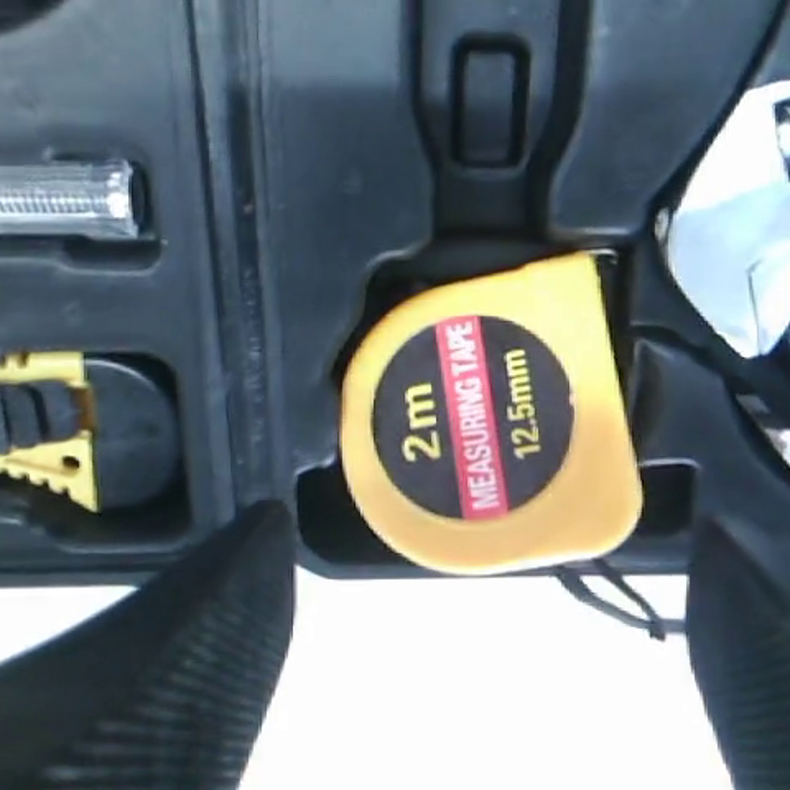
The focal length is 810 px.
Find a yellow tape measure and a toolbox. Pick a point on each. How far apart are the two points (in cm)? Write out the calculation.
Yellow tape measure: at (499, 385), depth ~ 16.4 cm
Toolbox: at (218, 204), depth ~ 15.0 cm
Gap in the image plane ~ 6.2 cm
Depth gap = 16.4 - 15.0 = 1.4 cm
Total distance = sqrt(gap in the image plane**2 + depth gap**2) = sqrt(6.2**2 + 1.4**2) = 6.4 cm
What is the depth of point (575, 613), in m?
0.230
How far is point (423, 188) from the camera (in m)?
0.153
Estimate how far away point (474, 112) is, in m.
0.169
